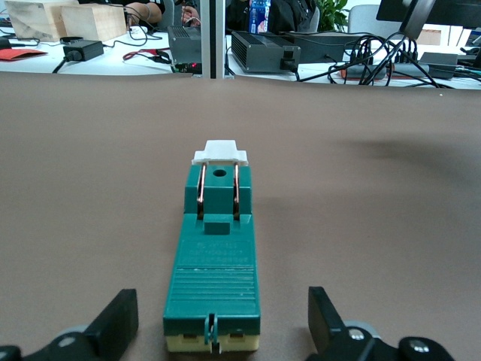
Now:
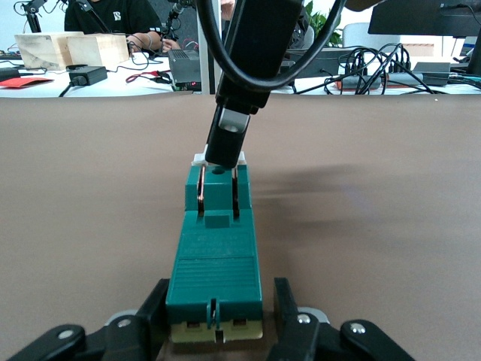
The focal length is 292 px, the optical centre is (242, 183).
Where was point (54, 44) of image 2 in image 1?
[47, 13]
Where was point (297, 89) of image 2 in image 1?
[301, 77]
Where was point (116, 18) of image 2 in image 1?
out of view
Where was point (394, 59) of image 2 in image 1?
[401, 49]
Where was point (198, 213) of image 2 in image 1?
[198, 216]
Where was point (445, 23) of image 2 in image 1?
[456, 12]
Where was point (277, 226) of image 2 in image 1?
[276, 227]
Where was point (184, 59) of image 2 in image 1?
[184, 37]
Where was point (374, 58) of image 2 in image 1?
[381, 47]
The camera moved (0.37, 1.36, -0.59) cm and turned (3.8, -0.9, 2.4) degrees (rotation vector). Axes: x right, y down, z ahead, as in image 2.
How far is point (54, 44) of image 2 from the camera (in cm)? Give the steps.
In image 1: (47, 13)
Lens distortion: small
With the camera's turn undone = (47, 13) rotated by (-3.8, 0.9, -2.4) degrees = (54, 47)
Parallax in y = 47 − 44 = 3 px, too small to triangulate
Estimated depth ≈ 84.4 cm
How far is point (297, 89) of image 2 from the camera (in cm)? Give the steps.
In image 1: (301, 77)
Lens distortion: small
With the camera's turn undone = (301, 77) rotated by (-3.8, 0.9, -2.4) degrees = (300, 96)
Parallax in y = 96 − 89 = 7 px, too small to triangulate
Estimated depth ≈ 63.6 cm
